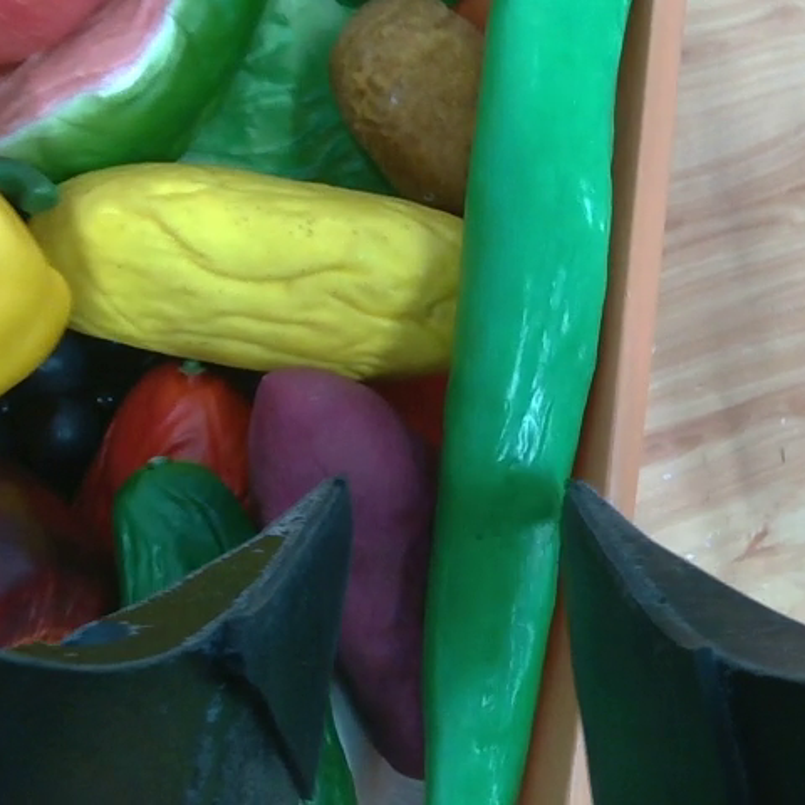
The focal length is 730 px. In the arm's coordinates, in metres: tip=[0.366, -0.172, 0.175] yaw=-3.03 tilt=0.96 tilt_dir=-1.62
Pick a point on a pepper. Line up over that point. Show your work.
Pepper: at (540, 166)
Spot straight below the gripper: (455, 494)
Offset right in the image ≈ 0.014 m
Offset up in the image ≈ 0.065 m
Image right, in the arm's axes = (cos(yaw), sin(yaw)) = (cos(-3.03), sin(-3.03)) = (-0.994, -0.111)
Image up, in the arm's axes = (-sin(yaw), cos(yaw)) = (0.111, -0.994)
Move = offset right × image right + offset up × image up = 0.014 × (-0.994, -0.111) + 0.065 × (0.111, -0.994) = (-0.007, -0.066) m
New position = tip + move = (0.366, -0.172) + (-0.007, -0.066) = (0.359, -0.238) m
Distance to move = √((-0.007)² + (-0.066)²) = 0.066 m
Lined up to begin with (within 0.02 m)? 0.066 ≥ 0.02, so no
